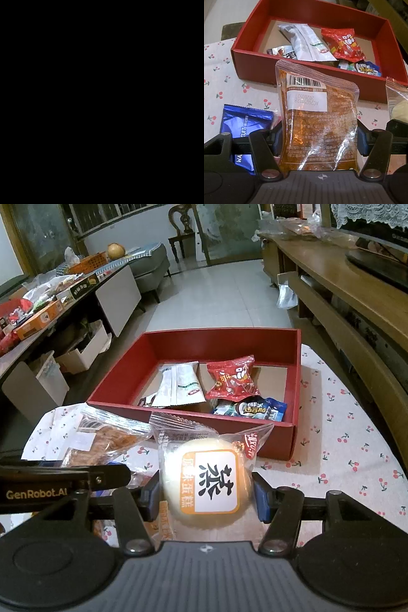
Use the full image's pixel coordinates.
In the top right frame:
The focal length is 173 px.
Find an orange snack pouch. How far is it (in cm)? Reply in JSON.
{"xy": [317, 118], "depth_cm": 13.4}
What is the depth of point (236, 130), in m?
0.212
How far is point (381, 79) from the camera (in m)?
0.254
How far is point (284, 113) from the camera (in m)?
0.134
